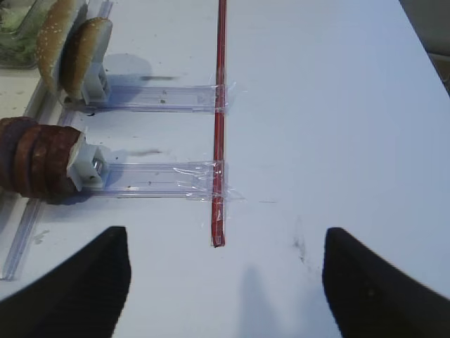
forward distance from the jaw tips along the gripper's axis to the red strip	26 cm.
